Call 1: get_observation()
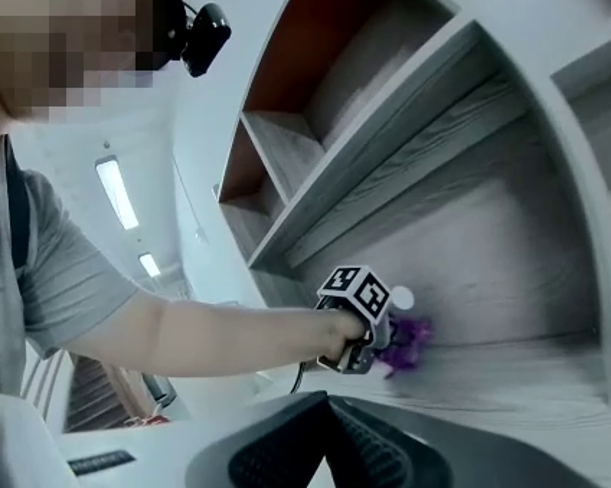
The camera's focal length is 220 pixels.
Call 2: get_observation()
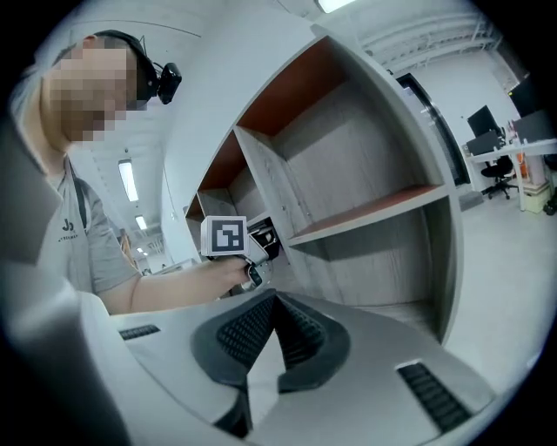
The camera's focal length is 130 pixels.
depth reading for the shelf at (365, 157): 22 cm
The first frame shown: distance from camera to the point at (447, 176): 25 cm
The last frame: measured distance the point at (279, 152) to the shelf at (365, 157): 21 cm
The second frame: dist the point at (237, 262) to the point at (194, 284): 9 cm
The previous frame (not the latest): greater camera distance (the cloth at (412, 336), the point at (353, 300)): the cloth at (412, 336)
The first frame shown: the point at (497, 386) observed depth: 16 cm
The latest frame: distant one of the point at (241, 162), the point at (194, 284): the point at (241, 162)
